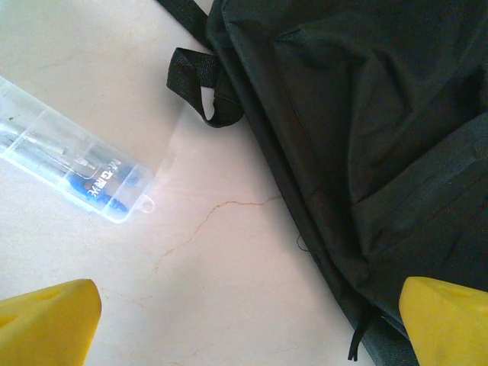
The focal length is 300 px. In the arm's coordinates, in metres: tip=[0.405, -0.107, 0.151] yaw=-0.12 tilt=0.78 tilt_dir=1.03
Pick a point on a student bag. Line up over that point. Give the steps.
Student bag: at (366, 114)
Going straight down, the gripper lands at: (180, 275)
Offset right in the picture ≈ 0.116 m
Offset up in the picture ≈ 0.111 m
Picture right, in the arm's axes = (cos(yaw), sin(yaw)) = (cos(-0.12), sin(-0.12)) = (0.993, -0.120)
Picture up, in the arm's axes = (-sin(yaw), cos(yaw)) = (0.120, 0.993)
Move = offset right * picture right + offset up * picture up = 0.116 * (0.993, -0.120) + 0.111 * (0.120, 0.993) = (0.129, 0.096) m
Goal = tip + move = (0.405, -0.107) + (0.129, 0.096) = (0.534, -0.011) m
Distance to move = sqrt(0.129^2 + 0.096^2) = 0.161 m
Lined up before moving (within 0.02 m)? 0.161 >= 0.02, so no
